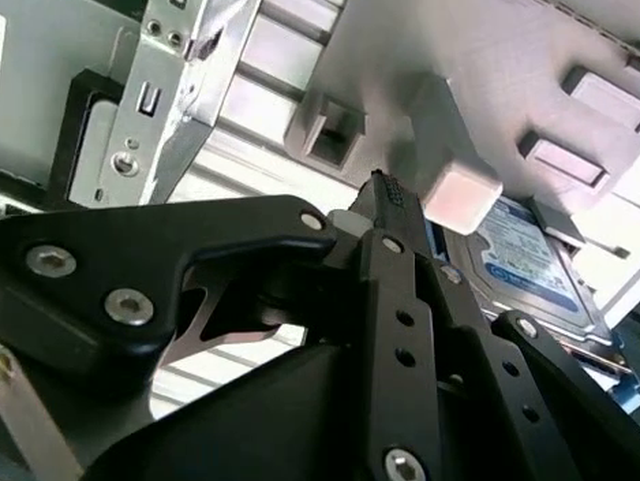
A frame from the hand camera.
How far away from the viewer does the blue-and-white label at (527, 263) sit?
Maybe 29.4 cm.
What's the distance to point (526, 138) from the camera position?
About 34.5 cm.
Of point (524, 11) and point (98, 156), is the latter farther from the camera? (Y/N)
N
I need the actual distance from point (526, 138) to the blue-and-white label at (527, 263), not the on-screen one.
Straight line: 9.5 cm.
